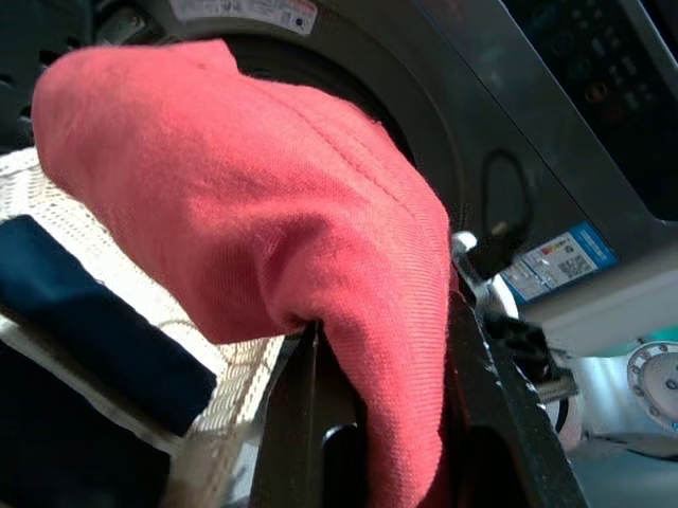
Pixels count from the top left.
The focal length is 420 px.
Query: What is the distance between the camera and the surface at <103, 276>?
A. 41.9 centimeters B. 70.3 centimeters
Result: A
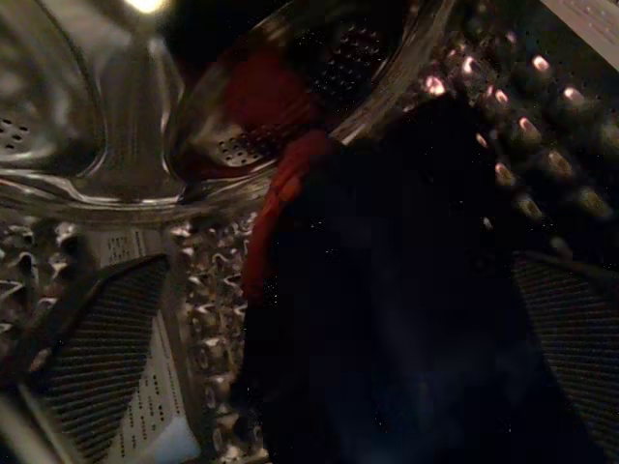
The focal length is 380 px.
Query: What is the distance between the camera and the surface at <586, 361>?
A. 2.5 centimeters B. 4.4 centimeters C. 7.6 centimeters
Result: C
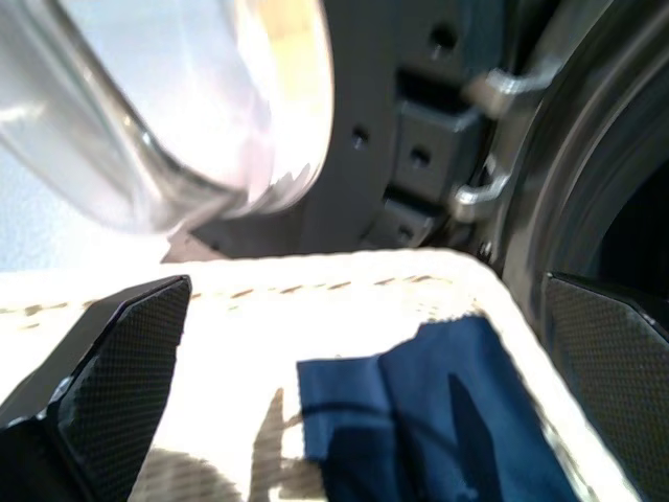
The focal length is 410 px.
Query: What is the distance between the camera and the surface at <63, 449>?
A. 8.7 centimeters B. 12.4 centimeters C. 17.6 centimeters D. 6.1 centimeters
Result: D
